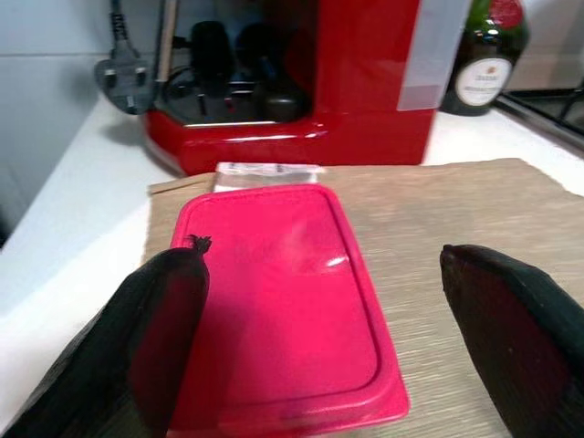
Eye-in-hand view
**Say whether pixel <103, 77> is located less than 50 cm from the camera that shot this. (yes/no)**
yes

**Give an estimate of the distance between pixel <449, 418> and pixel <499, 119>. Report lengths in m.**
0.395 m

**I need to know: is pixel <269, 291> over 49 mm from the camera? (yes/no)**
yes

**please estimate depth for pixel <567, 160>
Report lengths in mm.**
361 mm

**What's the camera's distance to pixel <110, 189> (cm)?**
27.4 cm

